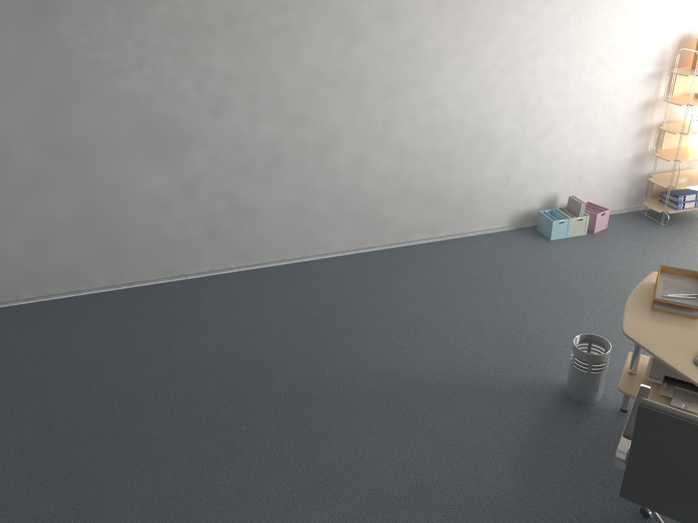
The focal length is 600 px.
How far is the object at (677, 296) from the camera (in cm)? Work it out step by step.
Edge pixels: (662, 296), (697, 296)
Actual span ≈ 18.2 cm
Span in pixels = 697 - 662 = 35 px
Depth = focal length × actual span / span in pixels = 600 × 18.2 / 35 = 312.0 cm
